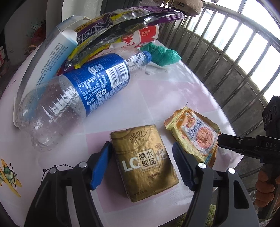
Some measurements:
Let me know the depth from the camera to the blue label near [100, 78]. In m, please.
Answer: 0.11
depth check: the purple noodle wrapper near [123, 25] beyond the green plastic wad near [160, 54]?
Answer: no
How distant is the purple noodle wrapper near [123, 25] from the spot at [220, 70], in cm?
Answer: 101
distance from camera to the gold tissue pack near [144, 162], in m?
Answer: 0.09
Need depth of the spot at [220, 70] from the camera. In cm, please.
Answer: 72
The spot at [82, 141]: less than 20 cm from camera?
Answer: yes
